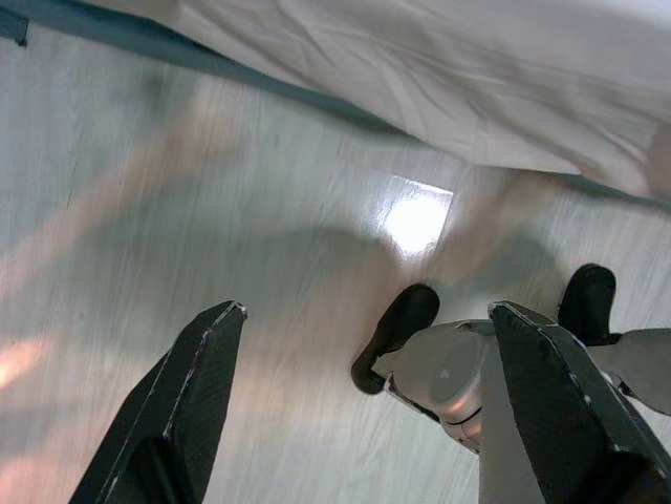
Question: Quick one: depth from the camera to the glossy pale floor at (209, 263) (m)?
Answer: Around 0.651 m.

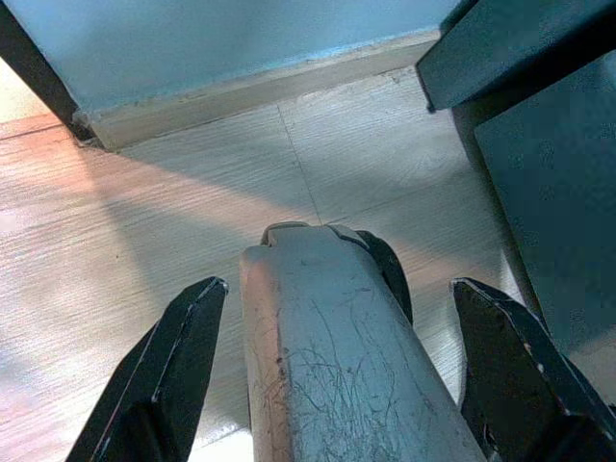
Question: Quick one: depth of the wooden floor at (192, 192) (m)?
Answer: Around 0.498 m.

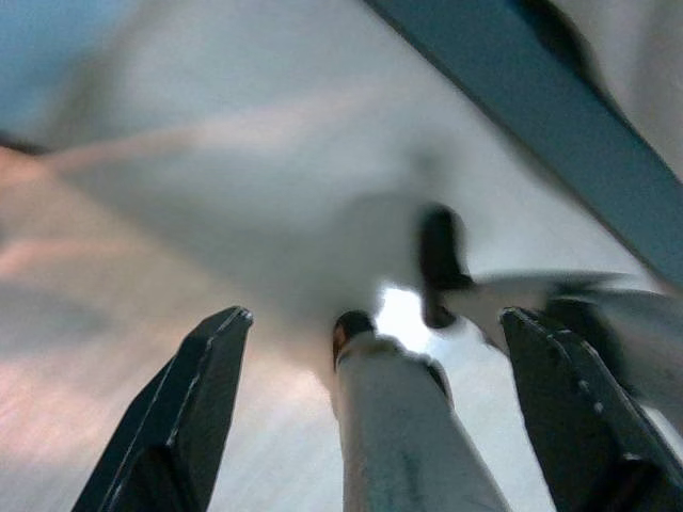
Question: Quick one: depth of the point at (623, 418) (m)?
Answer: Around 0.071 m.

